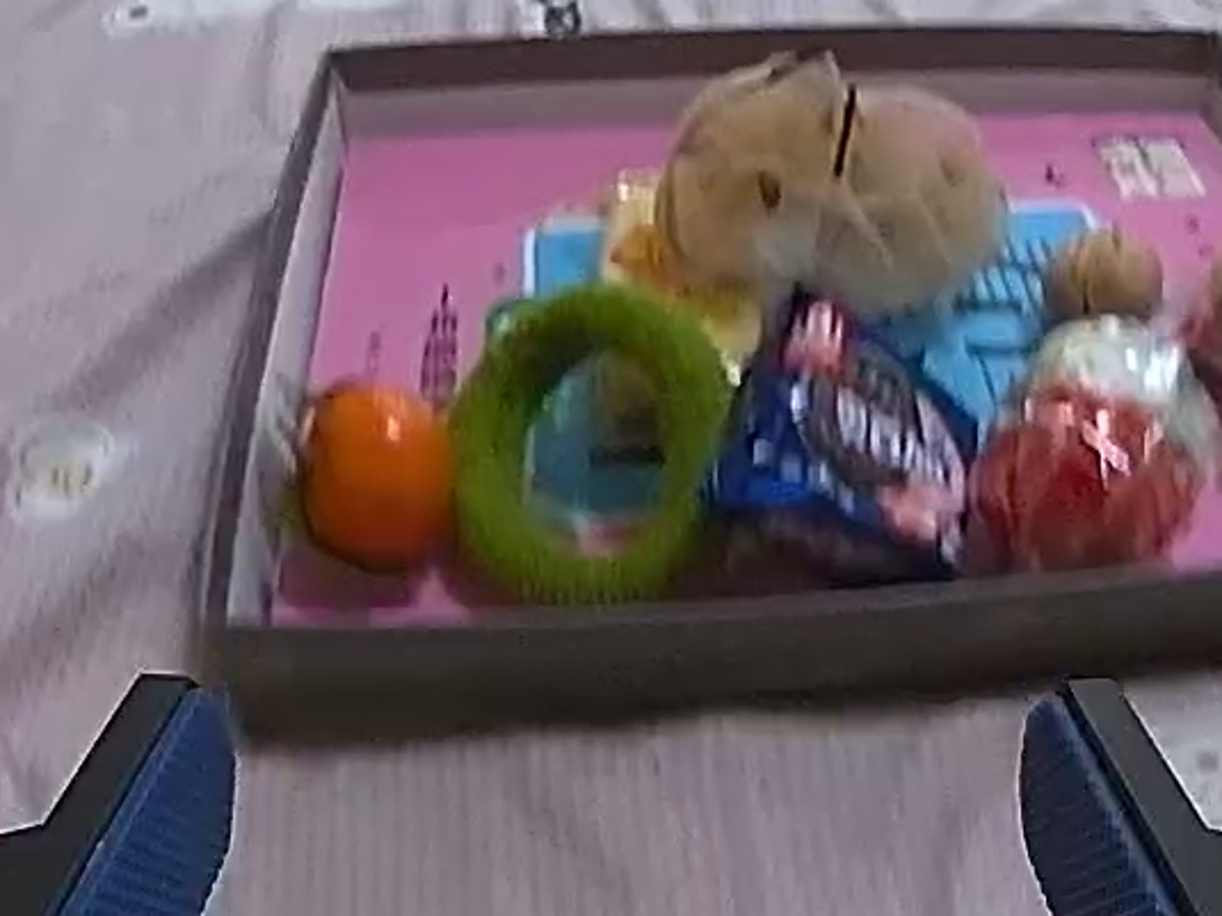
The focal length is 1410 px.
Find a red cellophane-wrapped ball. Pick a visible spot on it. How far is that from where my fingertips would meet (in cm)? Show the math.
Where the fingertips would meet: at (637, 699), depth ~ 13.1 cm
Red cellophane-wrapped ball: at (1088, 480), depth ~ 27.2 cm
Ahead = object depth - fingertip depth = 27.2 - 13.1 = 14.1 cm
Right of the fingertips ~ 9.0 cm
Down from the fingertips ~ -0.5 cm
Distance = sqrt(ahead**2 + right**2 + down**2) = sqrt(14.1**2 + 9.0**2 + (-0.5)**2) = 16.7 cm
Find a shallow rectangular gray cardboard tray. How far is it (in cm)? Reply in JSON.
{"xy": [949, 636], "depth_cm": 27.3}
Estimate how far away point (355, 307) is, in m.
0.380
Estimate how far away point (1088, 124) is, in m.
0.441
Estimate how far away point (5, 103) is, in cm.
45.7
